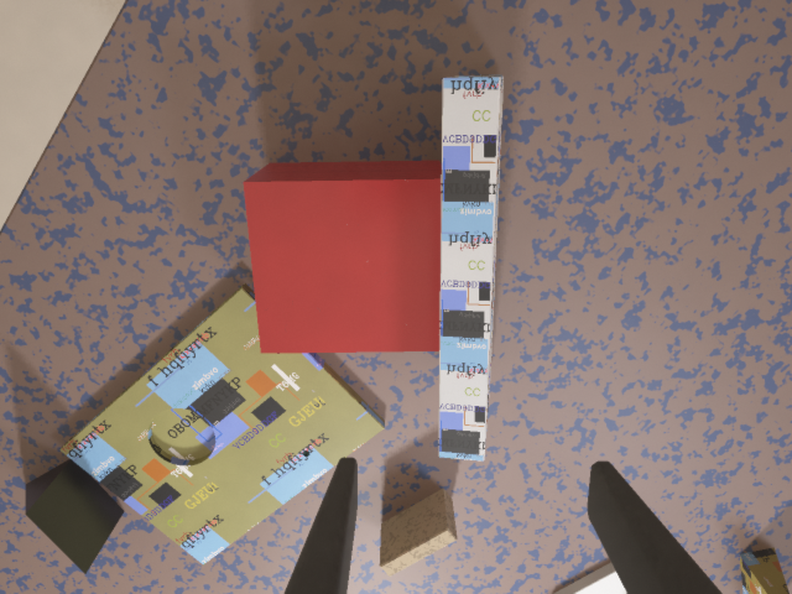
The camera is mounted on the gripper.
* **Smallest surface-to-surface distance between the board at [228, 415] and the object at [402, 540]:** 0.058 m
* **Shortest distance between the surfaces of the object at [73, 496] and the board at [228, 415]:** 0.005 m
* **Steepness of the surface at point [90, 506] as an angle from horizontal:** 90°
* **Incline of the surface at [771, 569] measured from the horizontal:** 90°
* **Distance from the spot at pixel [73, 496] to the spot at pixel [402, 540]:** 0.207 m
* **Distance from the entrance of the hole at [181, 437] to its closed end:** 0.007 m
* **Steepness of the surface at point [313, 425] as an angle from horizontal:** 0°
